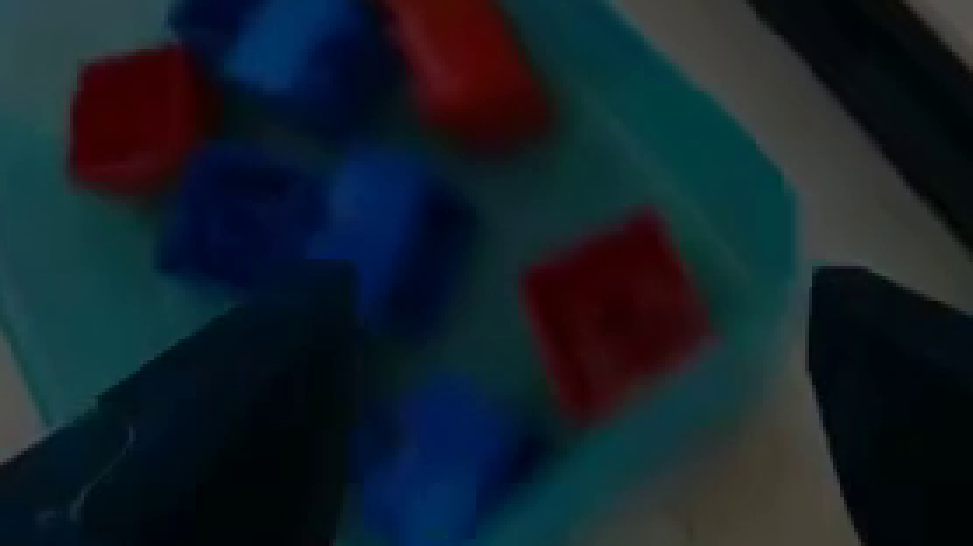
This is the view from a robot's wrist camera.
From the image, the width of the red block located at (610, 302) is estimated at 3.1 centimetres.
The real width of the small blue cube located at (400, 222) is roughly 3.2 centimetres.
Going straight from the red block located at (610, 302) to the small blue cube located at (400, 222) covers 4.5 centimetres.
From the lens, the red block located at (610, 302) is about 21.9 centimetres away.
